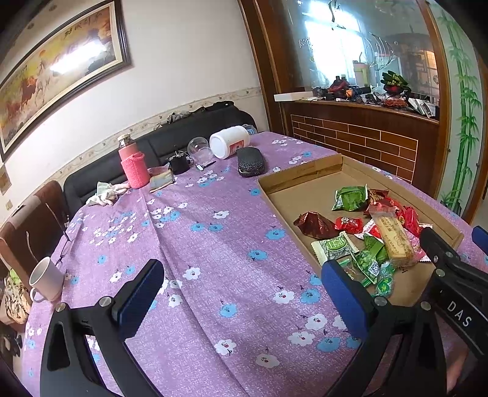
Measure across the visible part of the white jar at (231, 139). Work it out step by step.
Real size ~ 12.8 cm
Edges: (211, 150), (247, 132)
Apparent size = sqrt((247 - 211)**2 + (150 - 132)**2) = 40 px
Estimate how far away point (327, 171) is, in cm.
36.6
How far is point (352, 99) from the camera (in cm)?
78.0
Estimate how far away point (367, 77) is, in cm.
70.8
